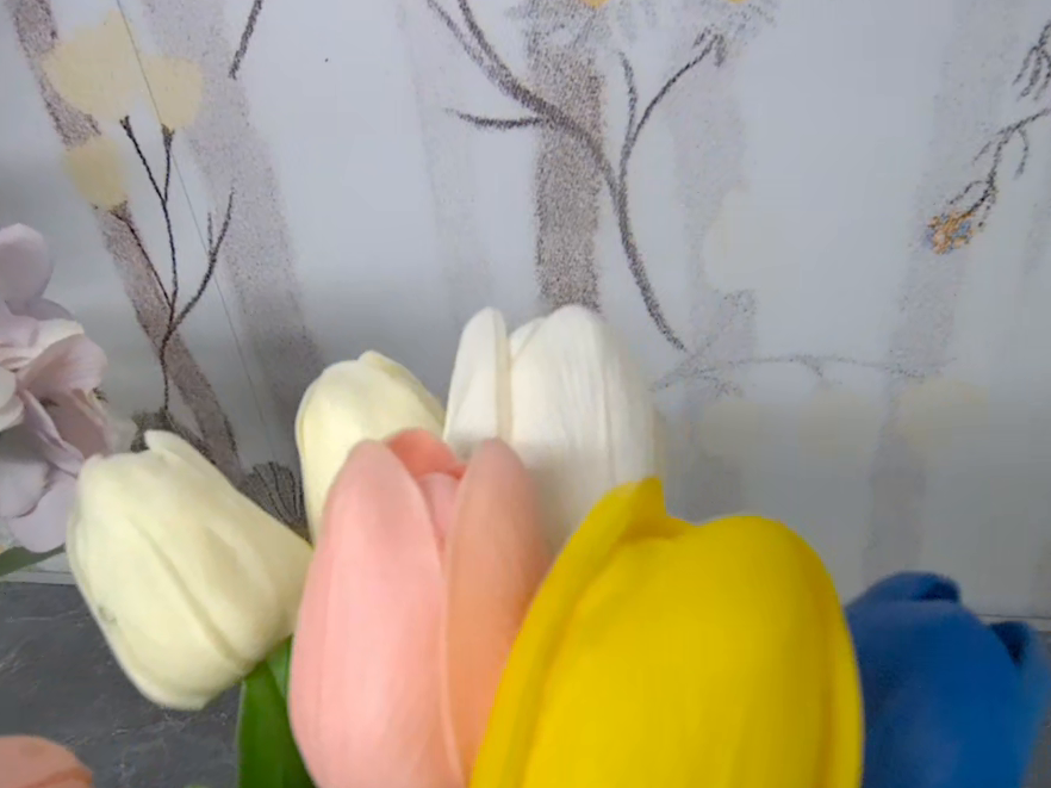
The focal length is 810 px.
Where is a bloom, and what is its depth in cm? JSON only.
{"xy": [184, 563], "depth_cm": 12.7}
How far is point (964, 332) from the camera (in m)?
0.394
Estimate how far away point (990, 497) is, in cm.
44.0
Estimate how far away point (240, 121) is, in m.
0.418
